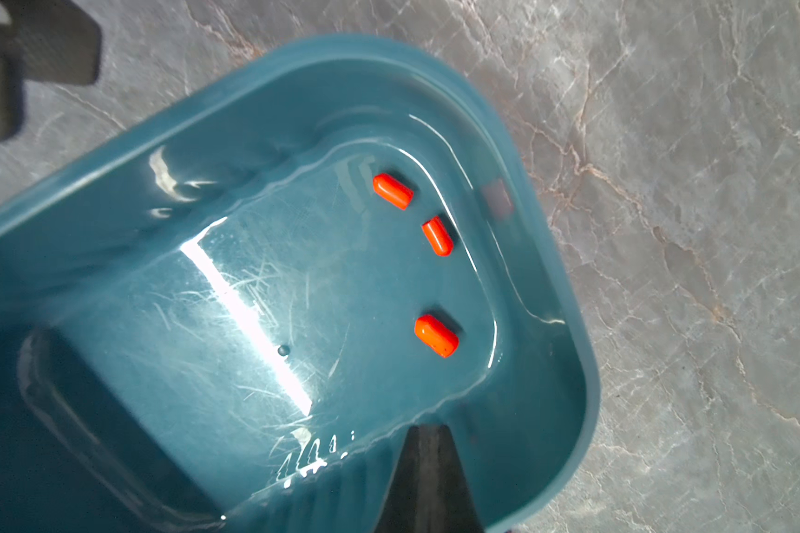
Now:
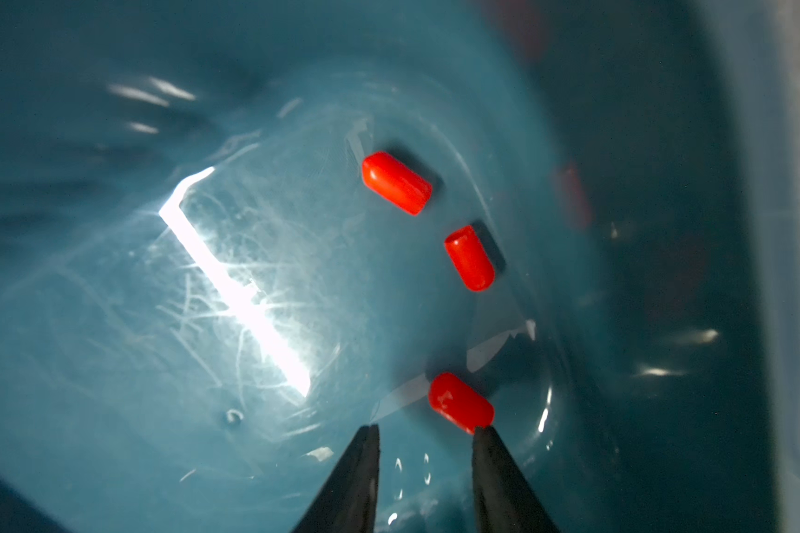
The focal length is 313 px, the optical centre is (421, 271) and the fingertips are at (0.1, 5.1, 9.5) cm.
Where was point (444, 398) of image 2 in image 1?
[424, 332]
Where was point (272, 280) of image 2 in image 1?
[316, 253]
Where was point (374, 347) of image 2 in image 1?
[379, 297]
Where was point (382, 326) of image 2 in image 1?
[384, 283]
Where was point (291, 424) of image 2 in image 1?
[323, 354]
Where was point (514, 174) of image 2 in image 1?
[461, 184]
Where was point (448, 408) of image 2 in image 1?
[427, 339]
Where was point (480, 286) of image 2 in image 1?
[444, 253]
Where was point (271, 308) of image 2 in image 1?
[314, 271]
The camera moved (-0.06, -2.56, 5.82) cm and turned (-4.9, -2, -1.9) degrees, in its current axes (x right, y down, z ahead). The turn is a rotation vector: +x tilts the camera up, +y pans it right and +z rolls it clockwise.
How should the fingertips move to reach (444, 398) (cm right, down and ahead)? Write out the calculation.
In image 1: (424, 332)
Lens distortion: small
Corrected for the turn = (424, 332) rotated by (4.9, 2, 1.9) degrees = (433, 305)
Disparity in y = 305 - 398 = -93 px
Pixels from centre = 305 - 271 = 34 px
Depth = (focal length * move down - pixels from centre * move ahead) / disparity = (313 * (-2.56) - 34 * 5.82) / (-93) = (-801.28 - 197.88) / (-93) = -999.16 / (-93) = 10.7 cm
Right of the camera ~ 0.8 cm
Down from the camera ~ 4.1 cm
From the fingertips = (right, down, depth) - fingertips = (0.8, 4.1, 10.7) - (0.1, 5.1, 9.5) = (0.7, -1.0, 1.2) cm
Is that point where the fingertips would close? no
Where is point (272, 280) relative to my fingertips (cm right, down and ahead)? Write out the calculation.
In image 1: (316, 253)
Lens distortion: small
Corrected for the turn = (316, 253) rotated by (4.9, 2, 1.9) degrees = (328, 223)
Disparity in y = 223 - 280 = -57 px
Pixels from centre = 223 - 271 = -48 px
Depth = (focal length * move down - pixels from centre * move ahead) / disparity = (313 * (-2.56) - (-48) * 5.82) / (-57) = (-801.28 - (-279.36)) / (-57) = -521.92 / (-57) = 9.2 cm
Right of the camera = (x - centre x) * depth / focal length = (272 - 421) * 9.2 / 313 = -4.4 cm
Down from the camera = (y - centre y) * depth / focal length = (280 - 271) * 9.2 / 313 = 0.3 cm
From the fingertips = (right, down, depth) - fingertips = (-4.4, 0.3, 9.2) - (0.1, 5.1, 9.5) = (-4.5, -4.8, -0.3) cm
Is that point where the fingertips would close? no
